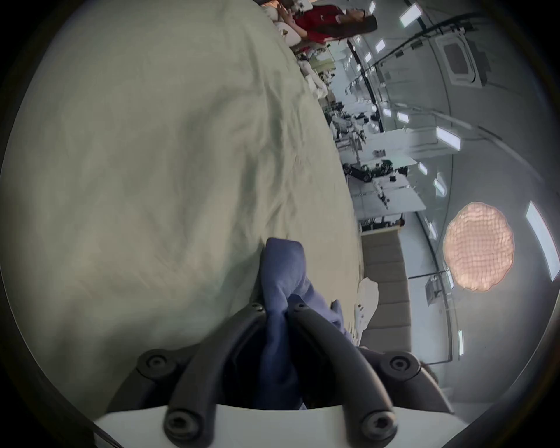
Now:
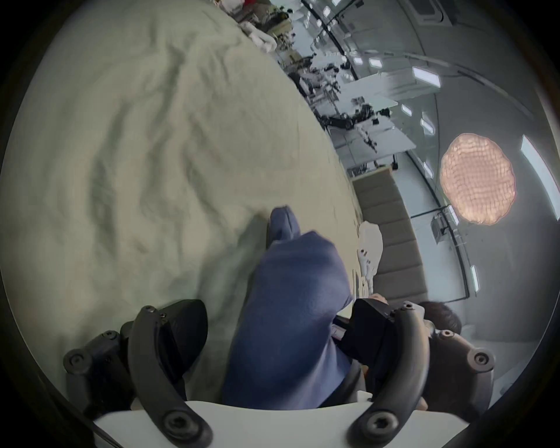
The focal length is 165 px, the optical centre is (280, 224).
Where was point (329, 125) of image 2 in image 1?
[349, 174]
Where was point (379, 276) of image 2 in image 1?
[369, 330]
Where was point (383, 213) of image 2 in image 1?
[384, 272]
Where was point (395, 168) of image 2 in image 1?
[401, 224]
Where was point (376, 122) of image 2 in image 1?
[393, 179]
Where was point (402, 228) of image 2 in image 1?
[399, 289]
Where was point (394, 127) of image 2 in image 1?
[409, 186]
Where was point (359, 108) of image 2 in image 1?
[379, 162]
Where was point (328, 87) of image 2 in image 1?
[354, 135]
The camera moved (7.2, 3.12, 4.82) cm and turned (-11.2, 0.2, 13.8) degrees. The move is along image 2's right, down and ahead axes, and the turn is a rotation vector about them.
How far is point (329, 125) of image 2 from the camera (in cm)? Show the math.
In image 1: (349, 174)
Lens distortion: too large to triangulate
Depth ≈ 236.0 cm
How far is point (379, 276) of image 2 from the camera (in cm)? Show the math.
In image 1: (369, 330)
Lens distortion: too large to triangulate
Depth ≈ 82.9 cm
